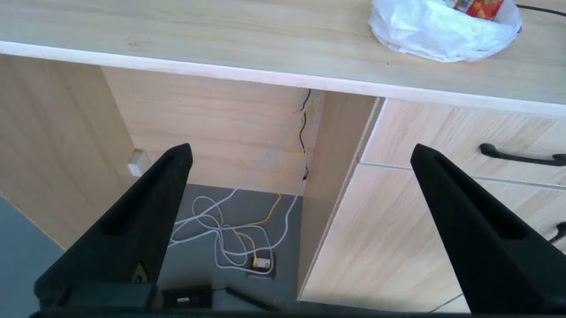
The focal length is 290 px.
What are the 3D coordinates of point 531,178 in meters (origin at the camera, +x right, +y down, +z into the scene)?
(0.382, 0.021, 0.461)

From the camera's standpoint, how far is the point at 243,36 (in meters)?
0.417

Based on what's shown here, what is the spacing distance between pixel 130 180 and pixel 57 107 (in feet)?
1.507

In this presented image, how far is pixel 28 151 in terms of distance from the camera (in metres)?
0.729

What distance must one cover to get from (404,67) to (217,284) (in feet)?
3.290

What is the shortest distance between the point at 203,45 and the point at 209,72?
0.185 ft

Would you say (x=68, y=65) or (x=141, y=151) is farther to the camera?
(x=141, y=151)

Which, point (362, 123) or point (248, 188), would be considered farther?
point (248, 188)

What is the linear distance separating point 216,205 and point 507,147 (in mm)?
1092

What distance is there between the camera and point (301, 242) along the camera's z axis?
116.8 centimetres

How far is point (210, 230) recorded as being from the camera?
1.226 m

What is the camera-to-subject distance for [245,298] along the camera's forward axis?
3.563 feet

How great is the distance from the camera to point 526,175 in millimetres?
454

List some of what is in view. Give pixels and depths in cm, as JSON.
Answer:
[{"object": "bag", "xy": [442, 26], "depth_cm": 34.6}]

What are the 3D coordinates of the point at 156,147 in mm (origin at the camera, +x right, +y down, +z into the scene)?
(-521, -68, 1191)

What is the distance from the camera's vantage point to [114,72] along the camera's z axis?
3.110ft

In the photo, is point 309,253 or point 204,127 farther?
point 204,127

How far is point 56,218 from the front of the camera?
0.846 meters
